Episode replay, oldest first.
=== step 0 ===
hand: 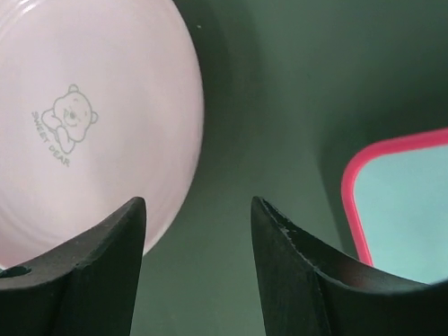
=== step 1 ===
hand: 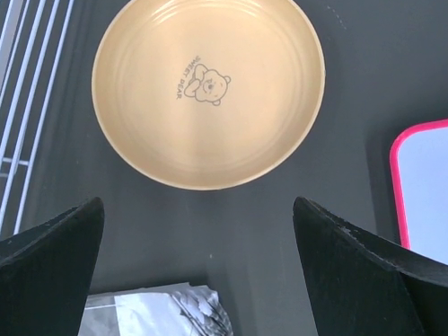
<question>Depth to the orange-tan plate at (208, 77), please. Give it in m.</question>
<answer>Around 0.321 m.</answer>
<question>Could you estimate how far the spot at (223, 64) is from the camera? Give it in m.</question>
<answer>Around 0.322 m.</answer>
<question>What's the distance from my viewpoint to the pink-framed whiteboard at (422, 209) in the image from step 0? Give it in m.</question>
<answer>Around 0.140 m.</answer>
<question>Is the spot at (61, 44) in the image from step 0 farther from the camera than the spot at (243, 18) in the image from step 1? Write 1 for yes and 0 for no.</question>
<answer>0</answer>
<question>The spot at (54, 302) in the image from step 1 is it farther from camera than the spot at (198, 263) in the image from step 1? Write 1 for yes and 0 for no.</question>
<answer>0</answer>
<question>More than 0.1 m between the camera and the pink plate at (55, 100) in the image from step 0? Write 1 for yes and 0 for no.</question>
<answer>1</answer>
